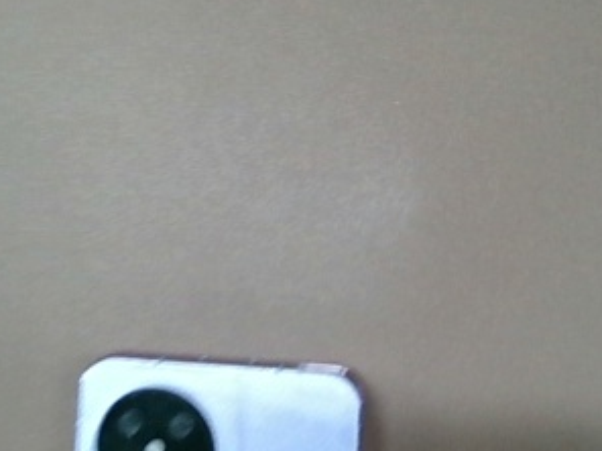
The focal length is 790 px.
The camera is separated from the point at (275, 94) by 0.224 m.
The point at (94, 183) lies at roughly 0.227 m from the camera.
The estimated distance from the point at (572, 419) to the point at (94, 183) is 0.147 m.
